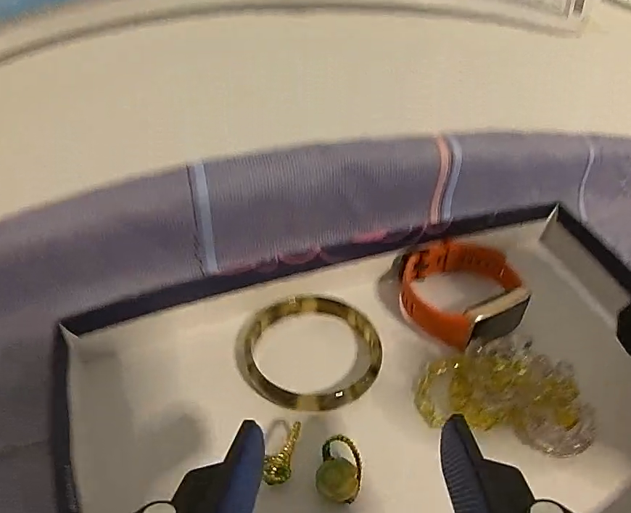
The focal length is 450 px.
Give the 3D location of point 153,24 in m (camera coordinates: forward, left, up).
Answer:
(0.205, 0.088, 0.127)

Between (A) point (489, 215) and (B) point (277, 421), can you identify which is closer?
(B) point (277, 421)

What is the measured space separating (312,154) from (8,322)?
0.726 feet

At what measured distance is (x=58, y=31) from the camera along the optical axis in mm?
184

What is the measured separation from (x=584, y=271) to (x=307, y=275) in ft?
0.581

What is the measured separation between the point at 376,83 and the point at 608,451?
0.827 ft

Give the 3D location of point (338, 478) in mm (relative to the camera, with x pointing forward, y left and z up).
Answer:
(145, -7, -79)

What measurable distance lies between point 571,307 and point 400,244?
0.364 ft

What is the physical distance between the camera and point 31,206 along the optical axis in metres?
0.231

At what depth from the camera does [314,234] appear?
288 millimetres

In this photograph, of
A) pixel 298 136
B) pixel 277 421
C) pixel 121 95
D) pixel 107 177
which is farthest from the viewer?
pixel 298 136

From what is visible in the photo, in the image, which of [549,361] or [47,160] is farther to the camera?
[47,160]

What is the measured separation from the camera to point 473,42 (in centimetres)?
27.6

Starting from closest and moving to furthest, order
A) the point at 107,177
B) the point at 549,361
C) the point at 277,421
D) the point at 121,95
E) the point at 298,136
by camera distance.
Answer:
the point at 277,421 < the point at 549,361 < the point at 121,95 < the point at 107,177 < the point at 298,136

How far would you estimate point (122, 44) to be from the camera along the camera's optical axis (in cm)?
20.5

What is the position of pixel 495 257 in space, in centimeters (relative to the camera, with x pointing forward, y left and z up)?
(23.5, -10.0, 0.1)

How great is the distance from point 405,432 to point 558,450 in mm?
71

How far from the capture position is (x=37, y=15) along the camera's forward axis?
173 mm

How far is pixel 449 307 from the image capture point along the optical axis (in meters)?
0.225

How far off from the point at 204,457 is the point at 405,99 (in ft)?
0.819

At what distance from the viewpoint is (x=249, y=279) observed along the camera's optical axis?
0.209 m

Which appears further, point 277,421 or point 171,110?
point 171,110

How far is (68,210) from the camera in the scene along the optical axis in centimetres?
23.4
